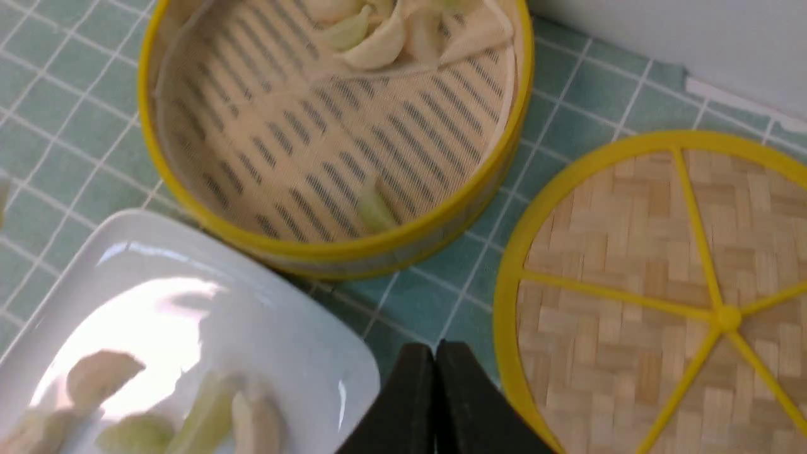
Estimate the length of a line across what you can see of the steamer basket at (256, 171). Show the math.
Actual size ≈ 23.4 cm
Opposite edges: (145, 139), (518, 139)
Apparent size = 518 - 145 = 373 px
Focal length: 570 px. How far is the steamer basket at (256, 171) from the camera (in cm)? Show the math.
Distance from the camera = focal length × actual size / apparent size = 570 × 23.4 / 373 = 35.8 cm
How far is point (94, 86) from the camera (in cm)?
46.0
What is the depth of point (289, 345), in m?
0.379
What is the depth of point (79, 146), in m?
0.445
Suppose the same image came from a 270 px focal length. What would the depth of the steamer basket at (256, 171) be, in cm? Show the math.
Distance from the camera = focal length × actual size / apparent size = 270 × 23.4 / 373 = 16.9 cm
